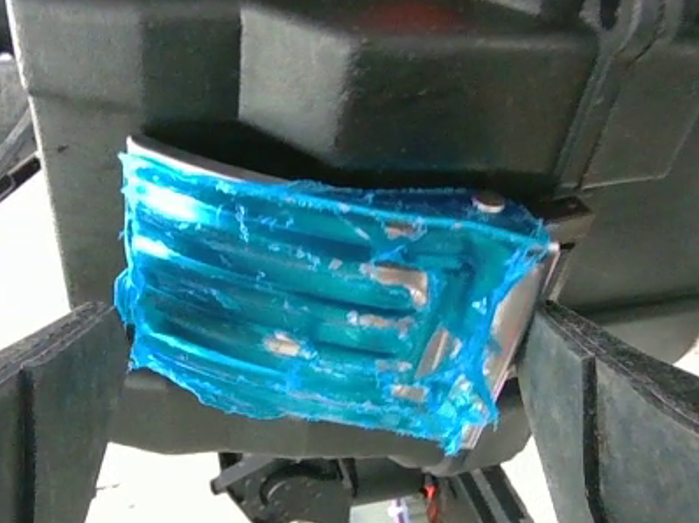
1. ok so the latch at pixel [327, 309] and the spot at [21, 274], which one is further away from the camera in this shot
The spot at [21, 274].
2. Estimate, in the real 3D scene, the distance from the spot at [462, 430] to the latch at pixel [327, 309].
1.6 inches.
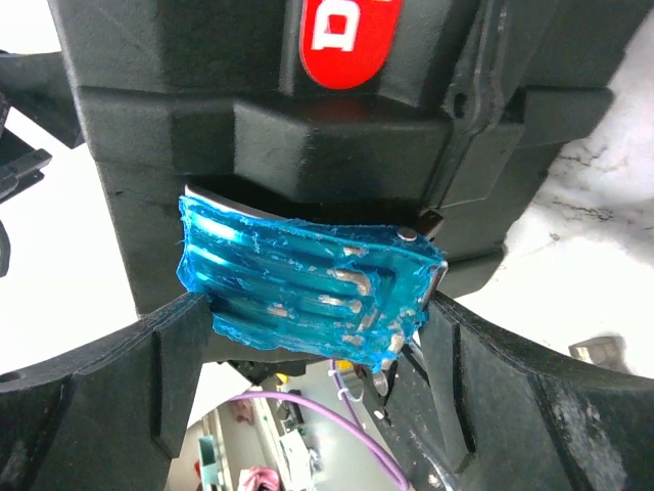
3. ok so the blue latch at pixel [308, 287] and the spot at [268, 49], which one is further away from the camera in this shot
The blue latch at pixel [308, 287].
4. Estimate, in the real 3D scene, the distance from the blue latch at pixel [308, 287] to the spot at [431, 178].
2.0 inches.
